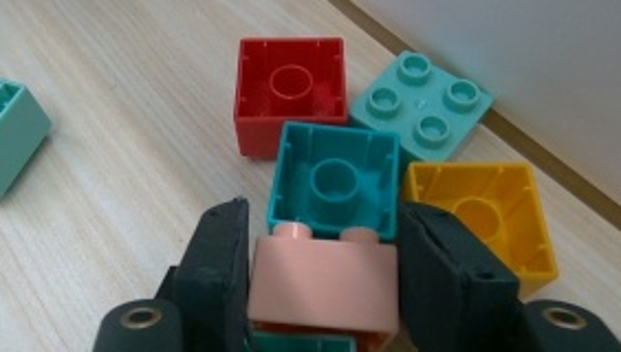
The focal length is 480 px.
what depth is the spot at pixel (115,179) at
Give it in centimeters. The camera is 14.8 cm from the spot at pixel (115,179).
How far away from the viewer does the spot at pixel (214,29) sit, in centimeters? About 18.3 cm.
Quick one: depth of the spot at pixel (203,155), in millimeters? I'd say 154 mm.
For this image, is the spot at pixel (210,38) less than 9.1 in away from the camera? yes
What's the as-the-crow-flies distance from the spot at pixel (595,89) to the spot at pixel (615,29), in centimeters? Looks like 1.6 cm.
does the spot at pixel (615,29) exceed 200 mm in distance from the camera no
